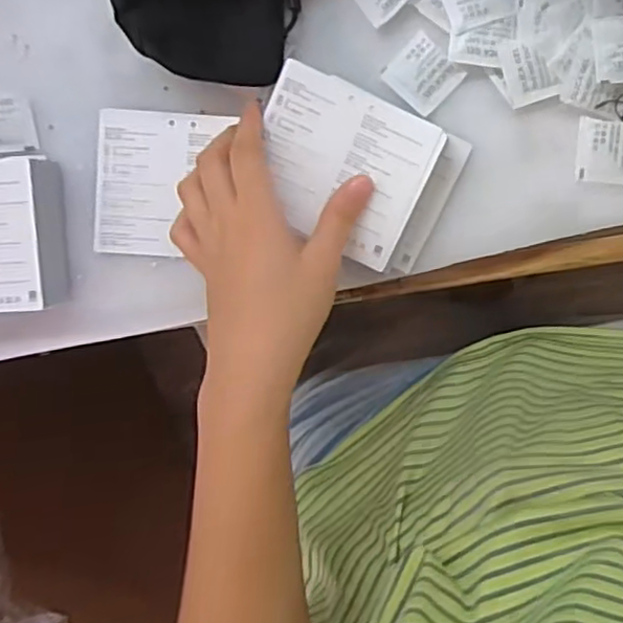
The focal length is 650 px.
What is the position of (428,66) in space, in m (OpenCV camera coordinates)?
(0.074, -0.151, 0.382)

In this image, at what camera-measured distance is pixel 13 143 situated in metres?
0.469

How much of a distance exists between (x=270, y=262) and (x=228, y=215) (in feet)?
0.132

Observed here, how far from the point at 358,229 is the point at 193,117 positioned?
135 millimetres

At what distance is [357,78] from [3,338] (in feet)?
0.934

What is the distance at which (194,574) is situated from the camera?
36.9cm

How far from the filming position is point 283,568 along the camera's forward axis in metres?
0.374

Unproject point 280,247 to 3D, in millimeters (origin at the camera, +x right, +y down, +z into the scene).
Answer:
(-10, -35, 353)

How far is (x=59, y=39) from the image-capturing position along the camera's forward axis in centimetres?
45.8

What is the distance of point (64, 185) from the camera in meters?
0.463

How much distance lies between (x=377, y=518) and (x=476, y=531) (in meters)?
0.080

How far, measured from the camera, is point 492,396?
0.405m

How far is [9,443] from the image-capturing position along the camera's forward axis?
86.2 centimetres

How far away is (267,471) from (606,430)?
0.184 m

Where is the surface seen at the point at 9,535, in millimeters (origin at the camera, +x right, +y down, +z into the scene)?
(-299, 233, 870)

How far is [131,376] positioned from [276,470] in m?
0.510

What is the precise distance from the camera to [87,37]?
0.453 m

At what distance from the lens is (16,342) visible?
1.637ft
